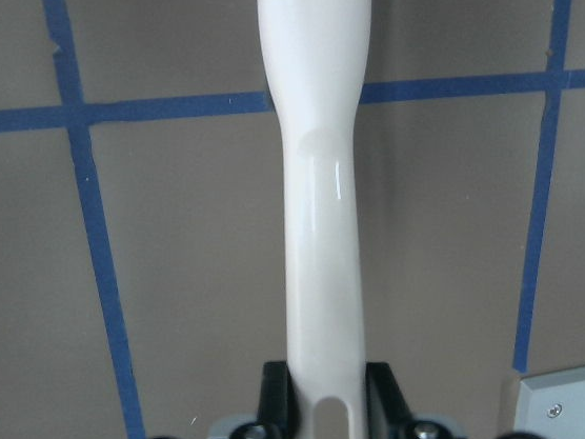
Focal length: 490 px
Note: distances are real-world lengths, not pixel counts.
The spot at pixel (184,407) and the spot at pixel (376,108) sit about 8 inches from each other.
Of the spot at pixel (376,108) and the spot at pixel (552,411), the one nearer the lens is the spot at pixel (376,108).
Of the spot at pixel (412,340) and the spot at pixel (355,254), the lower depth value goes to the spot at pixel (355,254).
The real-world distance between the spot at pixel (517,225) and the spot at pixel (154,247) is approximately 8 inches.
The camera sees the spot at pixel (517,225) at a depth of 11 inches.
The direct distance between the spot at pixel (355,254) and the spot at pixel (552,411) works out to 10 inches.
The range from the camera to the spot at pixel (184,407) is 11 inches.
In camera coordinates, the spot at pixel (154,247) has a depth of 10 inches.
